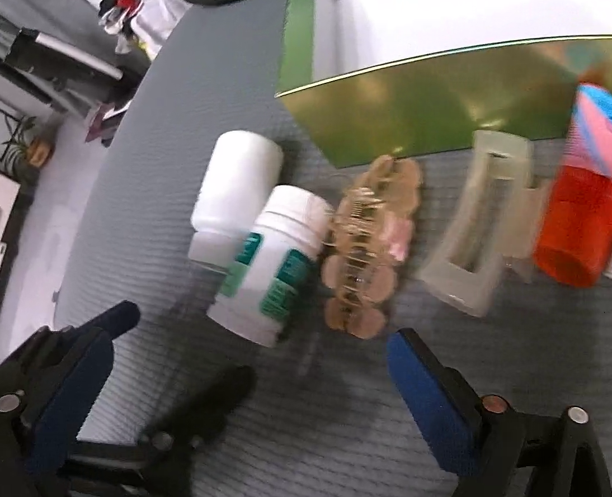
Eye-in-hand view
What depth would a depth sensor at the camera report for the surface at [161, 120] in inches? Leave out the unit. -> 12.5
Locate a teal-label bottle and estimate the distance from the camera (inches). -> [268, 264], 6.3 inches
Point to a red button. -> Red button not found
Judging from the image, how far is the surface at [32, 202] from the surface at [75, 202] in inches? Leave out the unit. -> 25.8
